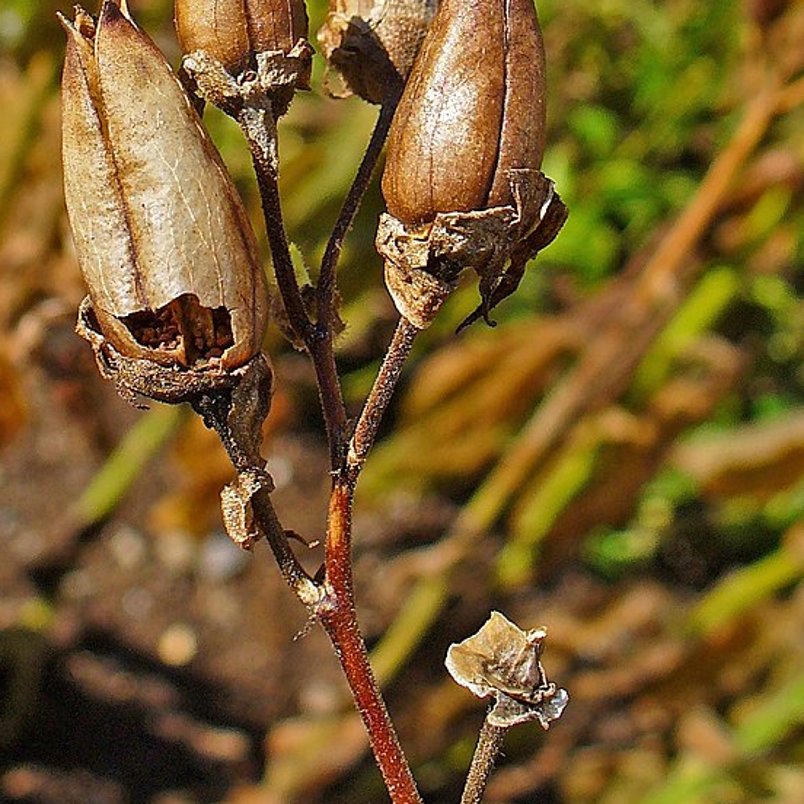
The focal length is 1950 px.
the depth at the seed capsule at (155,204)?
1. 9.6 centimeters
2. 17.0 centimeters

1

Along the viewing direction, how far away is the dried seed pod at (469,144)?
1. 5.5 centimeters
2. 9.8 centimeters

2

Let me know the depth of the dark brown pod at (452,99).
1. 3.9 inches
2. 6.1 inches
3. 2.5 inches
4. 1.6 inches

1

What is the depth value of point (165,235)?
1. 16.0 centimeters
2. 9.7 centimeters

2

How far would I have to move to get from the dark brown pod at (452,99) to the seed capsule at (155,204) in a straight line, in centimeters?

1.6 centimeters.

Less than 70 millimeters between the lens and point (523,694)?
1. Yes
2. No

2

